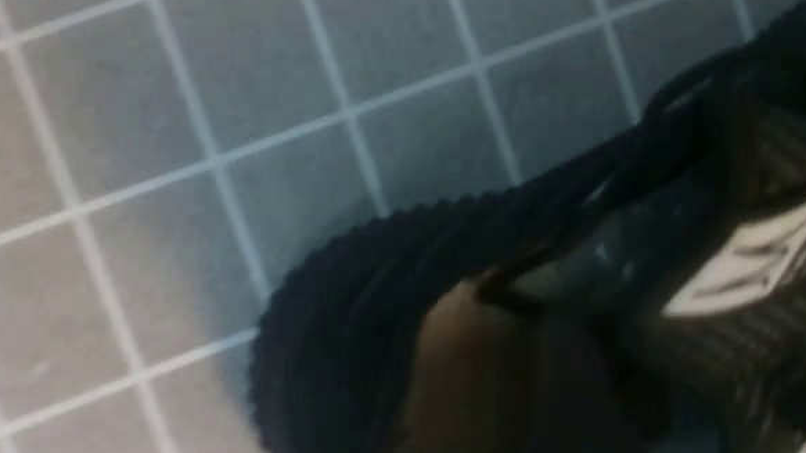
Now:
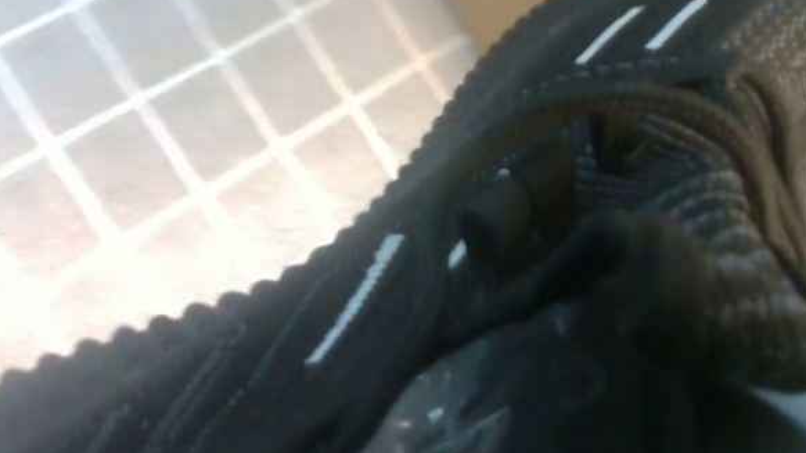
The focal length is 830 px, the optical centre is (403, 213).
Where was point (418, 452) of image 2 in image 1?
on the gripper
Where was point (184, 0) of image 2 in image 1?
out of view
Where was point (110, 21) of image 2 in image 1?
out of view
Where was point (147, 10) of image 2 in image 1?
out of view
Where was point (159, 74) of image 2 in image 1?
out of view
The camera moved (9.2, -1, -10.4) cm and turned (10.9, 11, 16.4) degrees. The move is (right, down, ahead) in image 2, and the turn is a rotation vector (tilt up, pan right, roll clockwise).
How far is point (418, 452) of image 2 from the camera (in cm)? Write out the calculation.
Same point in image 1: it moves with the camera, so can't triangulate
Estimated depth ≈ 7.6 cm
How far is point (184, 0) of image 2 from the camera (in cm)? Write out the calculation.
Same point in image 1: out of view, so can't triangulate
Estimated depth ≈ 37.3 cm
